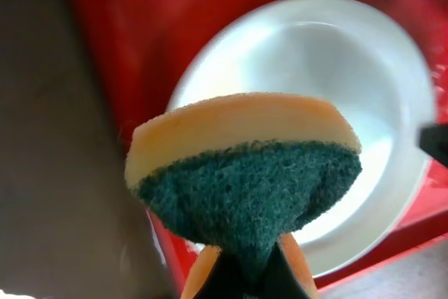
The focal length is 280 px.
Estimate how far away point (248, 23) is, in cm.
16.2
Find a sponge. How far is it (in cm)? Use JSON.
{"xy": [245, 175], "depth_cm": 6.4}
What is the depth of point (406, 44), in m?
0.194
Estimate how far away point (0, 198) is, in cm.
15.1
